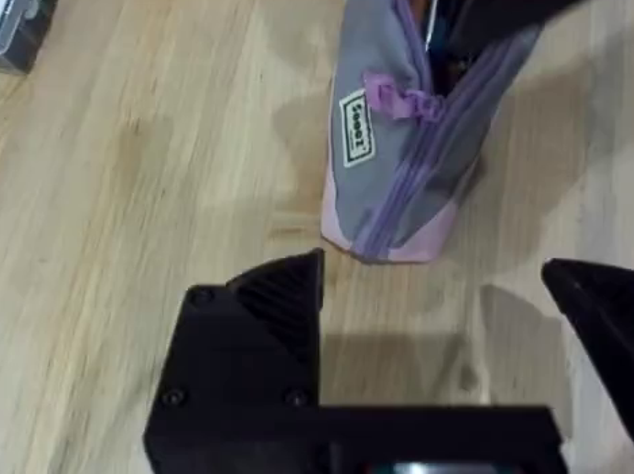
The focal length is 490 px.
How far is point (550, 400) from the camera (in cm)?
27.4
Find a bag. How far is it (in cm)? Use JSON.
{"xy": [407, 134], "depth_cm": 22.2}
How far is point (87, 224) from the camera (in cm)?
30.7
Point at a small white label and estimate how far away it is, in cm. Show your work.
Position in the image: (360, 147)
Edge pixels: (355, 92), (360, 164)
Size in pixels = sqrt((360 - 355)**2 + (164 - 92)**2) = 72 px
Actual size ~ 3.9 cm
Distance from the camera = focal length * actual size / size in pixels = 490 * 3.9 / 72 = 26.5 cm
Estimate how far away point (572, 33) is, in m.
0.332
